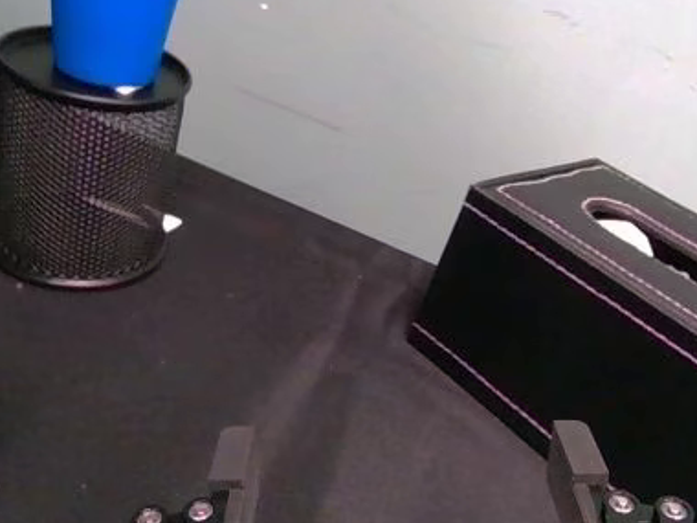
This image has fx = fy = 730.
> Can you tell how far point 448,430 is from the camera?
33.4 centimeters
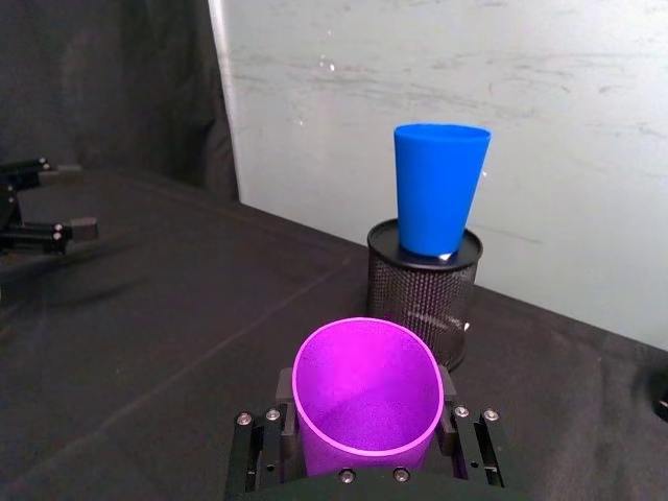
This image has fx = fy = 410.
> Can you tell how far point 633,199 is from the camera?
54.3 centimeters
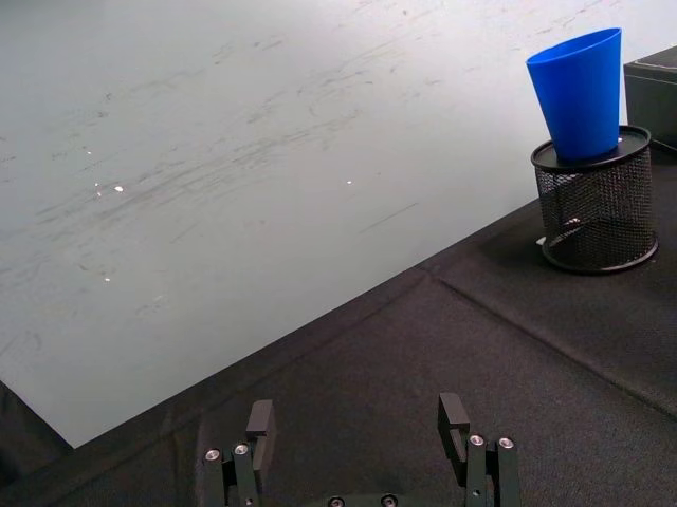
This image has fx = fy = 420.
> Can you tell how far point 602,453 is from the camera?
22.4 centimeters
